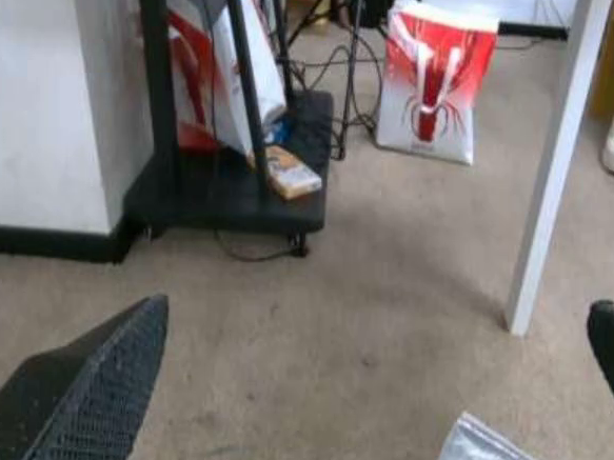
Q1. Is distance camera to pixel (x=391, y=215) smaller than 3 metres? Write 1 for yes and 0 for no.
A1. 1

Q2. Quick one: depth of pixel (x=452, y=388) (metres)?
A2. The camera is 0.836 metres from pixel (x=452, y=388).

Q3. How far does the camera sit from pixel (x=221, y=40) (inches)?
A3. The depth is 41.6 inches.

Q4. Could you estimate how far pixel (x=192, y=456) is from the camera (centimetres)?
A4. Around 72.3 centimetres.

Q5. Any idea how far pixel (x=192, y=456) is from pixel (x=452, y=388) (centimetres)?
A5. approx 42.7 centimetres

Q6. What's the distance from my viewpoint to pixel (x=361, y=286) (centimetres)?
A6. Looks like 104.2 centimetres.

